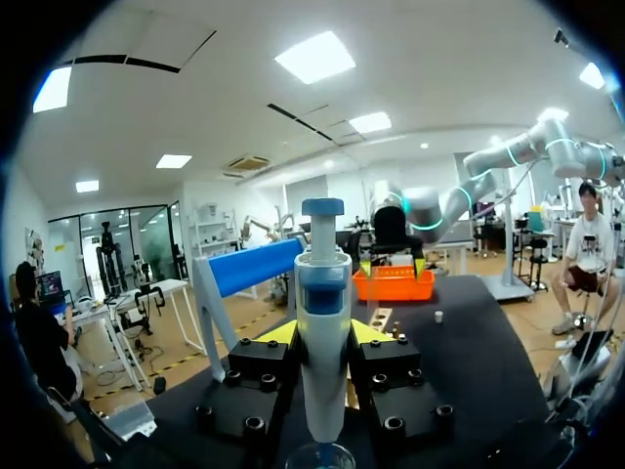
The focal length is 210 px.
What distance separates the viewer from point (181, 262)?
489.8cm

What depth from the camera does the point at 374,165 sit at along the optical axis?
5204 mm

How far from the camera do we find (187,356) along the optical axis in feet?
4.910

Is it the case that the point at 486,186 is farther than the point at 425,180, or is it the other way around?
the point at 425,180

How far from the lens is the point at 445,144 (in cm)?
363.1

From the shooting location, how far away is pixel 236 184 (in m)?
5.266

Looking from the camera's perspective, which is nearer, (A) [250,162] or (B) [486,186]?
(B) [486,186]

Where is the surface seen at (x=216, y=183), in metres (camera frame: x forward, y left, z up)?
(4.760, 2.775, 1.603)

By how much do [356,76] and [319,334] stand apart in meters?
2.535

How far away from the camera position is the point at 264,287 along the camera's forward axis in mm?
3766

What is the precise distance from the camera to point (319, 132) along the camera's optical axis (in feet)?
10.520

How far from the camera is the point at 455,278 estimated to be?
75.3 cm

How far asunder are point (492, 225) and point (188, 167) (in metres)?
6.675

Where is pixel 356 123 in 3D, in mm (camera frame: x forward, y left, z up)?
(2872, -548, 1922)

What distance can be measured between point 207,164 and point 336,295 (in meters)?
4.512

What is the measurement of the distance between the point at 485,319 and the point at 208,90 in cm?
267.7

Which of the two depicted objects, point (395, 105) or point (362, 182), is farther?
point (362, 182)

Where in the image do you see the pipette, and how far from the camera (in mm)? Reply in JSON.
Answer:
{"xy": [322, 322], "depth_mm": 90}
